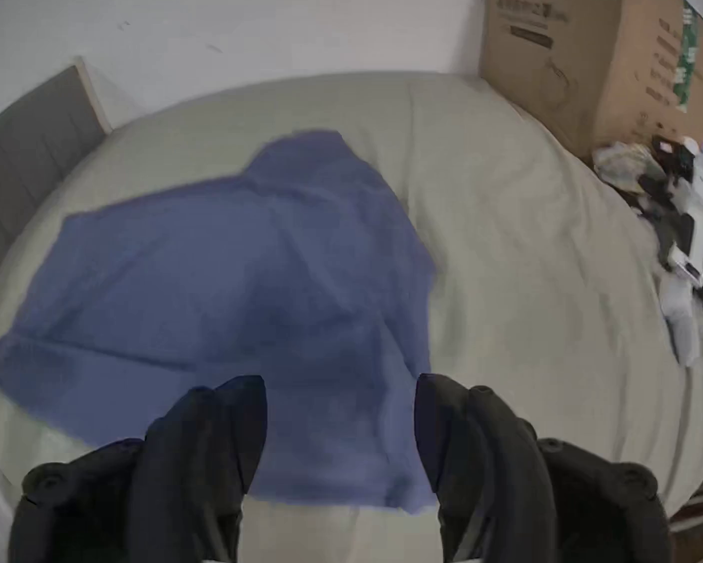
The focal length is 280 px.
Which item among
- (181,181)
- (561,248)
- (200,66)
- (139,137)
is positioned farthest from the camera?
(200,66)

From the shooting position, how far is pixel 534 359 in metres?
0.219

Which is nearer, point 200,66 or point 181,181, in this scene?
point 181,181

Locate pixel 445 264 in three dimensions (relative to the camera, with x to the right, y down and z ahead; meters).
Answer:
(0.098, -0.017, 0.284)

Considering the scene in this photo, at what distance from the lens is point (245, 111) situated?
597 millimetres

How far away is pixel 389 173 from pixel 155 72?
3.314ft

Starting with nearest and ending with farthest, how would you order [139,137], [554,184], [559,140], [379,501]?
[379,501] → [554,184] → [559,140] → [139,137]

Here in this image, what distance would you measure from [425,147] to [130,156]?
0.711 m

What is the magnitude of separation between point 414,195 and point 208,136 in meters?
0.488

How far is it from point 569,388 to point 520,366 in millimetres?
58

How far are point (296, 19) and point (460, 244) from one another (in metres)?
0.883

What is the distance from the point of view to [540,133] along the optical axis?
478mm

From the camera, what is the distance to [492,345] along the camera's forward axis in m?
0.231

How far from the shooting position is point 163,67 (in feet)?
2.175

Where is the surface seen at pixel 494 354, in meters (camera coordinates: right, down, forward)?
(0.126, 0.065, 0.226)

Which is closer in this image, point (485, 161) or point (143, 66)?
point (485, 161)

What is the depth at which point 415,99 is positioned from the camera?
22.62 inches

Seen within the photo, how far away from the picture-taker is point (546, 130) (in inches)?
19.19

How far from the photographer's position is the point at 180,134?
0.562 meters

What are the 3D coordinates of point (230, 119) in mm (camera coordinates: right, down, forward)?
(-293, -391, 574)

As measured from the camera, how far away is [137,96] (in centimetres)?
72.2

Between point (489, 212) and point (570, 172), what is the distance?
0.254 metres

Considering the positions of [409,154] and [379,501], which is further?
[409,154]
